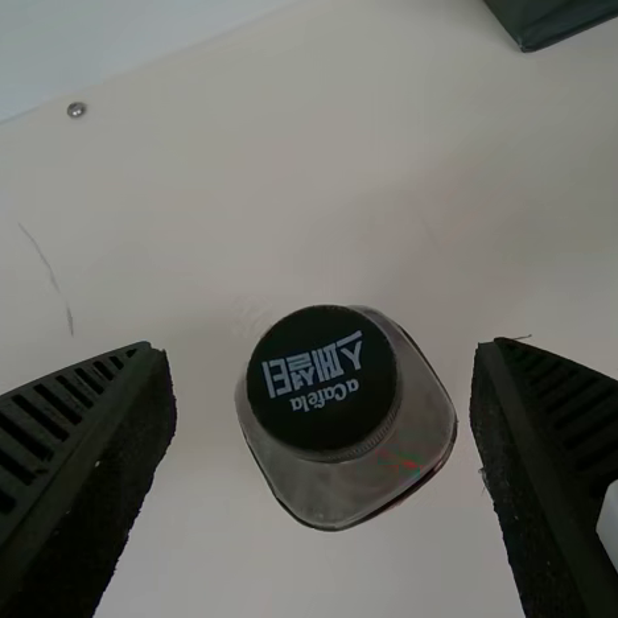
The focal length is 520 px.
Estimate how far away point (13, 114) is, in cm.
39.0
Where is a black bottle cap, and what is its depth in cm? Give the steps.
Pixel: (322, 370)
Edges: (247, 378), (396, 378)
Size in the image = 396 - 247 = 149 px
Actual size ≈ 3.8 cm
Depth = focal length × actual size / size in the image = 520 × 3.8 / 149 = 13.3 cm
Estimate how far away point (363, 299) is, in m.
0.314
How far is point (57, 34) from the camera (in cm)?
35.7
